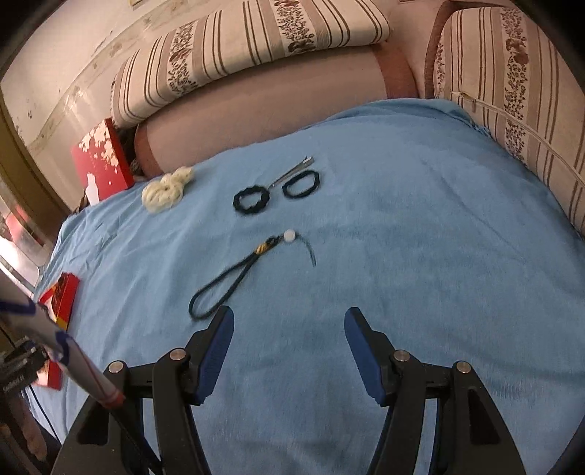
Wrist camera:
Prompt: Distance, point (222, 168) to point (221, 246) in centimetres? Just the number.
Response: 21.8

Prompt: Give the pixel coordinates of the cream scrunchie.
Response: (166, 190)

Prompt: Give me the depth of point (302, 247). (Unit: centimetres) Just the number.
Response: 23.2

